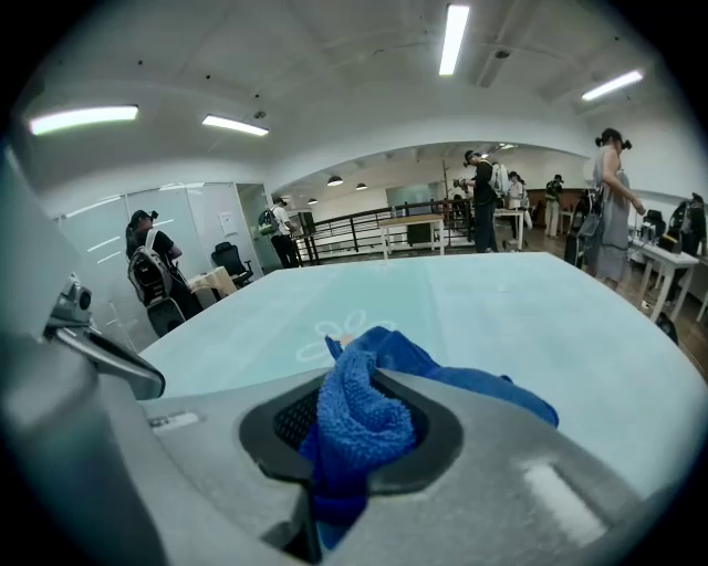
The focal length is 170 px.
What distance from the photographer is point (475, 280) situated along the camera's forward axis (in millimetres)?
341

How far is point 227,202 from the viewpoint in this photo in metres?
2.687

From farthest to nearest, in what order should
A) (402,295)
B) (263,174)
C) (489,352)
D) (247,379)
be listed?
(263,174), (402,295), (247,379), (489,352)

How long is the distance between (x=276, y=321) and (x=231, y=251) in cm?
323.6

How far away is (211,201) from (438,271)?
385.8 centimetres

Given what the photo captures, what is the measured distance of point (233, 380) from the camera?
0.194 meters

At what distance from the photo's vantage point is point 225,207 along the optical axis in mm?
2651

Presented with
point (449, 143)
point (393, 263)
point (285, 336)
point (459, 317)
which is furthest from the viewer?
point (449, 143)

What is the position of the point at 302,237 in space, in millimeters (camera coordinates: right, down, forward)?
(-996, -891, 2974)

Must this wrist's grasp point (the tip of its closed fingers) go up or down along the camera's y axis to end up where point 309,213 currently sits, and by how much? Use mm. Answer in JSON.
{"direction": "up", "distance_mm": 1525}

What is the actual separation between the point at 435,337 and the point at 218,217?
385.8 cm

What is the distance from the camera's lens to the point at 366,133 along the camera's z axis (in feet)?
8.663

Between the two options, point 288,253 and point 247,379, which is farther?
point 288,253

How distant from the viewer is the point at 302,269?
72.0 cm

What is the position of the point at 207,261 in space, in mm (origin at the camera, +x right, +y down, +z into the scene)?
(-2664, -417, 2395)

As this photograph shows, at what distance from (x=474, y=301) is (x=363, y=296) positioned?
0.228 metres

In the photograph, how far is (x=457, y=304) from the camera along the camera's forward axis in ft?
0.899

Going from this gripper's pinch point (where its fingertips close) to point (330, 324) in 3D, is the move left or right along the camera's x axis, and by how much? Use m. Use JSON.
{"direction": "left", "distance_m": 0.040}

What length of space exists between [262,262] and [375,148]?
373.4 centimetres

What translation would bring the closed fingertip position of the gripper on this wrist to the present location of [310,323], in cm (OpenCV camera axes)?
(-8.1, 2.3, 20.7)

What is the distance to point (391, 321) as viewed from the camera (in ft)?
0.896

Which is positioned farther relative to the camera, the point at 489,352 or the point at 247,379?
the point at 247,379

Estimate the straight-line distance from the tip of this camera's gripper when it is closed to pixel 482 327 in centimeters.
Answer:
22.0

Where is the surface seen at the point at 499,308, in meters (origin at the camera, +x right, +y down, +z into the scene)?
(0.246, 0.042, 0.232)

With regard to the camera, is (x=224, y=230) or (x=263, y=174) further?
(x=263, y=174)

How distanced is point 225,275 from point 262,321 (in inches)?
91.73

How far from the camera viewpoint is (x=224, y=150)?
7.738 ft
